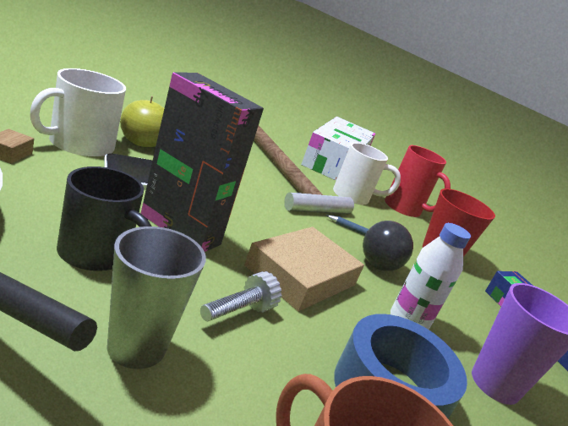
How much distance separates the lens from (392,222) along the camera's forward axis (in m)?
0.647

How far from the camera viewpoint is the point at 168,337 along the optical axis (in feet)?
1.321

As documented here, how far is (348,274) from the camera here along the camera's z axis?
578 mm

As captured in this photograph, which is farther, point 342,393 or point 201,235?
point 201,235

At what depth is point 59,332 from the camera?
1.073 feet

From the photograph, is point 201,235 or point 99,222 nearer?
point 99,222

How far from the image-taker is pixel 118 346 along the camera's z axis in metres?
0.395

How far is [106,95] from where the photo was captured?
0.655 m

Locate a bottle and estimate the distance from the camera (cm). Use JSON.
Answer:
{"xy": [432, 276], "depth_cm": 53.1}

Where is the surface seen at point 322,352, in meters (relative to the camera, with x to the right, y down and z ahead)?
(0.037, 0.135, 0.487)

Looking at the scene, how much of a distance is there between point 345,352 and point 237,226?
0.821ft

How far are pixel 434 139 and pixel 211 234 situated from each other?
105.3cm

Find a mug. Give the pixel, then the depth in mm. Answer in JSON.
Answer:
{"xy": [97, 216], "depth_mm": 464}

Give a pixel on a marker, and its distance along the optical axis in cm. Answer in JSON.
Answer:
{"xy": [348, 224], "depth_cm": 73.8}

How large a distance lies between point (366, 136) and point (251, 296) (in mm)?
569

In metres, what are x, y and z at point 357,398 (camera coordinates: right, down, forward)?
(0.048, 0.122, 0.330)

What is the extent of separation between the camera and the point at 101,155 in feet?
2.296

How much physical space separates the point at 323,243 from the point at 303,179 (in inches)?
7.90

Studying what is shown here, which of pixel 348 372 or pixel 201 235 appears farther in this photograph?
pixel 201 235

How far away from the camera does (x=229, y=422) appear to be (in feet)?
1.269
